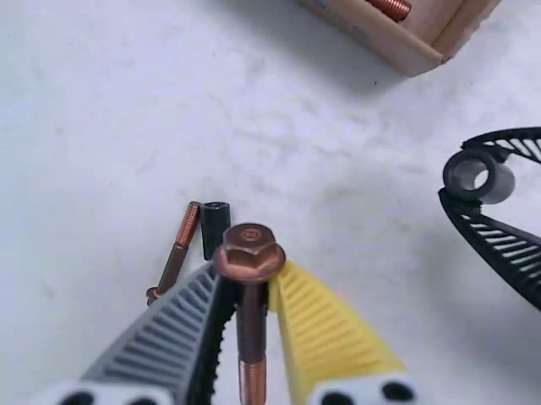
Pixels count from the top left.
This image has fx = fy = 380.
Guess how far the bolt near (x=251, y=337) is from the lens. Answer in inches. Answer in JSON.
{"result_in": 4.9}
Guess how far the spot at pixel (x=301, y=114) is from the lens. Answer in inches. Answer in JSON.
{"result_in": 8.2}
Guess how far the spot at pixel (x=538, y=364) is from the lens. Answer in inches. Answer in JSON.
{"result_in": 8.8}
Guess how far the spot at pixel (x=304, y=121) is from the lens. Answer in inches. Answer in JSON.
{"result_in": 8.2}
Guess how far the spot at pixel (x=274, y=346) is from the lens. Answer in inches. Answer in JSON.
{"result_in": 9.6}
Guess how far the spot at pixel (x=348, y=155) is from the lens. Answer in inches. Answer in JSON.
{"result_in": 8.3}
